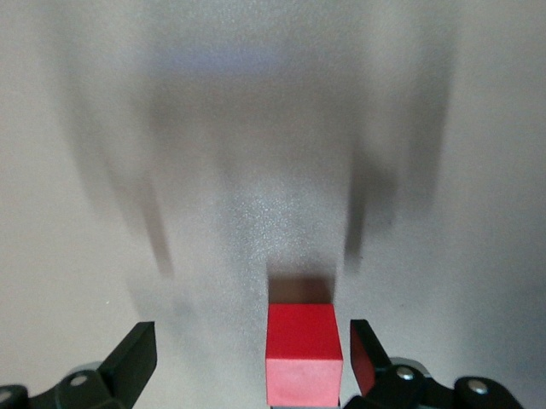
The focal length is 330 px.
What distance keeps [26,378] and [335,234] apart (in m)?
0.219

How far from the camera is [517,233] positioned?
0.517ft

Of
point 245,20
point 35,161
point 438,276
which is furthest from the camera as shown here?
point 438,276

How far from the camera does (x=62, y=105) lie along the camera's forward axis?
133 mm

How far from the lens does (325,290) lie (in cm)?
17.5

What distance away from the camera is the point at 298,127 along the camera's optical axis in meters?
0.136

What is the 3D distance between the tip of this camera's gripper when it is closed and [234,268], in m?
0.030

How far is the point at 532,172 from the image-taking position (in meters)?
0.143

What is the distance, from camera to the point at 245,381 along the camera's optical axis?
20.9 centimetres

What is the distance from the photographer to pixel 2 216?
6.20 inches

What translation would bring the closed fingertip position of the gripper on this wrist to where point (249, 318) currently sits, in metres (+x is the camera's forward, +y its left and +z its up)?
(0.021, 0.003, -0.003)

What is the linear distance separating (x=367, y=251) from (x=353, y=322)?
3.7cm

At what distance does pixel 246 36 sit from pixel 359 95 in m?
0.048

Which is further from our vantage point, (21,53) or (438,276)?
(438,276)

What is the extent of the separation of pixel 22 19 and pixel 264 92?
9.1 cm

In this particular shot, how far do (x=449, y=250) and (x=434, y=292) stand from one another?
0.089 feet

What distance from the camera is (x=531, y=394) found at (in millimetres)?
211

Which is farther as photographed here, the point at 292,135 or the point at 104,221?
the point at 104,221

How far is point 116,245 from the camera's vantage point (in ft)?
0.538

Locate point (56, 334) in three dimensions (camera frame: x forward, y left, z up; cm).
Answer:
(19.3, 12.9, -7.6)

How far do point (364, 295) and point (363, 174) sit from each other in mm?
70

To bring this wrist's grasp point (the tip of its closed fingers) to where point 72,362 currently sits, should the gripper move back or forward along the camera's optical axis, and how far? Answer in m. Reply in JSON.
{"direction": "forward", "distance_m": 0.040}

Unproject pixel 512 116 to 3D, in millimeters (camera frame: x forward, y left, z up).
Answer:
(133, -96, 36)

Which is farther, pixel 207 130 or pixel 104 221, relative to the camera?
pixel 104 221

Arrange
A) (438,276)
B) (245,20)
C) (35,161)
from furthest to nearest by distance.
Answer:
(438,276)
(35,161)
(245,20)

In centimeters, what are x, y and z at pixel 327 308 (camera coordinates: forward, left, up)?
(17.3, -2.7, -5.4)

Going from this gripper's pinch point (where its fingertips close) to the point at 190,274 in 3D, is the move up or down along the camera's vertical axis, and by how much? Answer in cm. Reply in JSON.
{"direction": "up", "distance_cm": 2.4}
